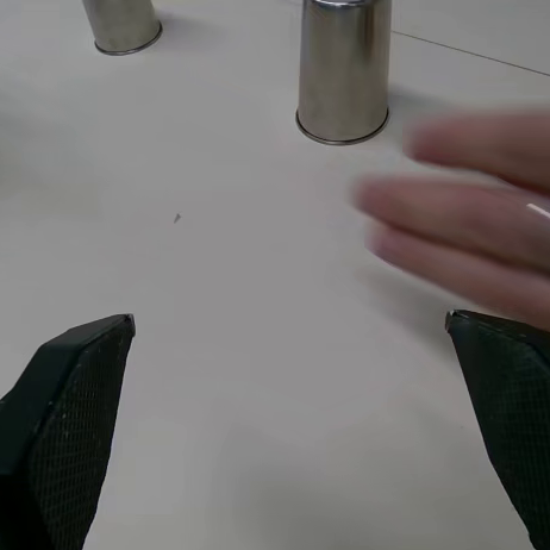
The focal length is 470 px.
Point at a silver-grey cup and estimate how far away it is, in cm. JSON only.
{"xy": [347, 32], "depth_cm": 24.8}
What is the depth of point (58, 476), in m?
0.064
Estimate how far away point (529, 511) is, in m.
0.074
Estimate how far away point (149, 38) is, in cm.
39.0
